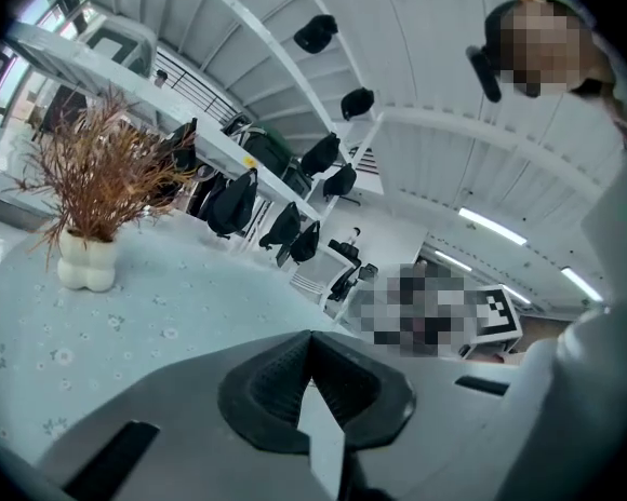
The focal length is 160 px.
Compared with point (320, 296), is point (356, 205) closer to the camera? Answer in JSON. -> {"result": false}
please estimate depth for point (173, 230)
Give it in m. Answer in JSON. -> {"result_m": 0.52}
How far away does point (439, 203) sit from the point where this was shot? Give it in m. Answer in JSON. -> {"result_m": 2.92}
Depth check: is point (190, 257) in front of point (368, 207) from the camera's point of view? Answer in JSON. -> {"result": true}
